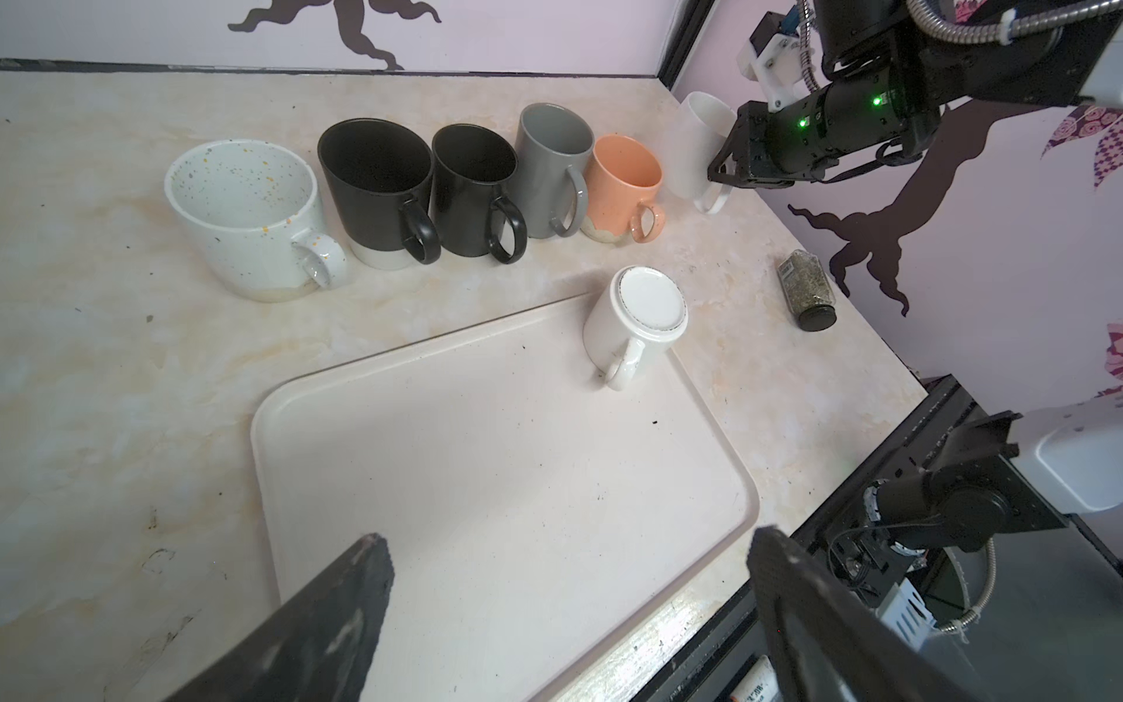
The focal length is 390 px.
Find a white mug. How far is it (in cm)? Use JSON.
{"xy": [637, 320], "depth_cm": 35.0}
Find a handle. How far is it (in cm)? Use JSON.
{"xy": [571, 171], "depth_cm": 39.5}
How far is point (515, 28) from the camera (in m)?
0.632
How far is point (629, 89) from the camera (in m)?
0.736
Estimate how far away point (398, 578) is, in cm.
27.5
